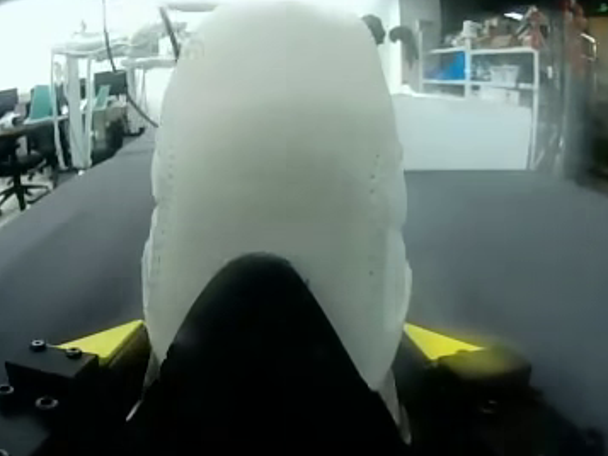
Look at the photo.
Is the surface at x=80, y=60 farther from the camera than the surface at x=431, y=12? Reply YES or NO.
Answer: NO
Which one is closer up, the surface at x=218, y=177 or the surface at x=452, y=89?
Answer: the surface at x=218, y=177
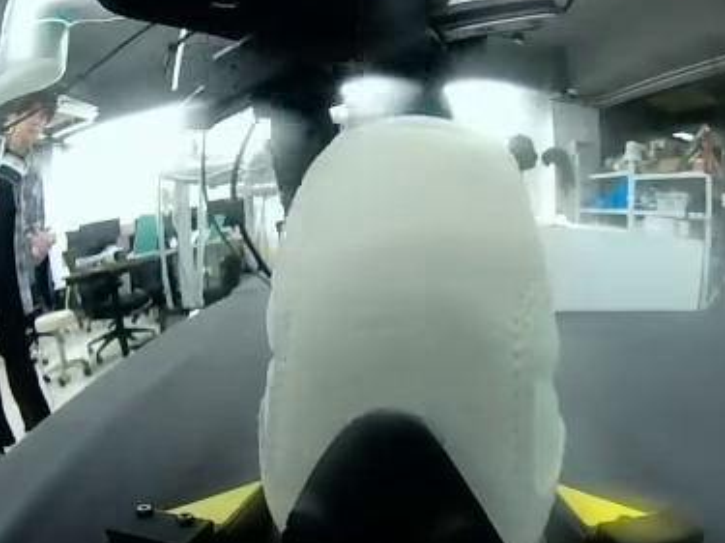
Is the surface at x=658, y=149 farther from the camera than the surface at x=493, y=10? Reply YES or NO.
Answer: YES
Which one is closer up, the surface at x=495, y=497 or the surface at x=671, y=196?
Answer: the surface at x=495, y=497
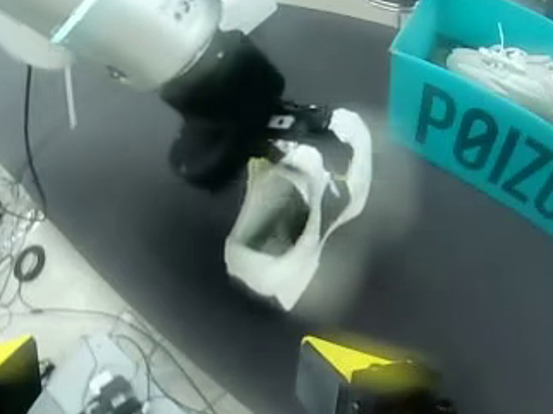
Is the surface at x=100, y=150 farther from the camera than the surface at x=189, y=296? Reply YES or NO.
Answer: YES
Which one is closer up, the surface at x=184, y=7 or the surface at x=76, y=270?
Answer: the surface at x=184, y=7
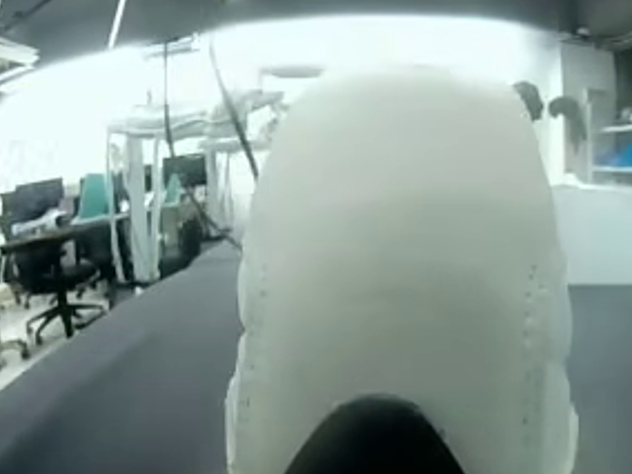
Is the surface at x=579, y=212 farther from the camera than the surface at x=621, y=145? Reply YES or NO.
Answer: NO
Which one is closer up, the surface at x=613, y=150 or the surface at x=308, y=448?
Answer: the surface at x=308, y=448
